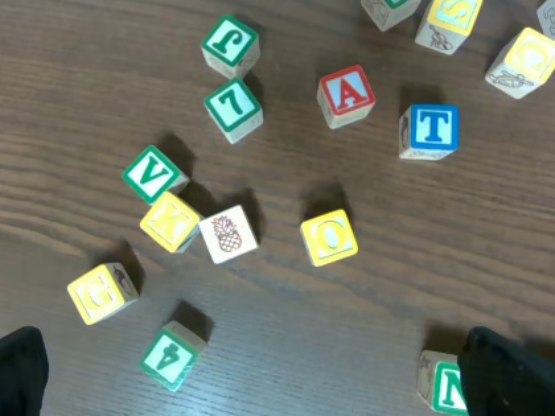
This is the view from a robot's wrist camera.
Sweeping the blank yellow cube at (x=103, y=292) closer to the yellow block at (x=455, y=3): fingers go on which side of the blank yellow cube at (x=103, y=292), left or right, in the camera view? Left.
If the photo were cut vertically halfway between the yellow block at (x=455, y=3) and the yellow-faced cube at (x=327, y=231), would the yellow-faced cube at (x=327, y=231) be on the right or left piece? Left.
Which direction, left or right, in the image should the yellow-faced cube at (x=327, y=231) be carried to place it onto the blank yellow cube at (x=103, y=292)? Left.
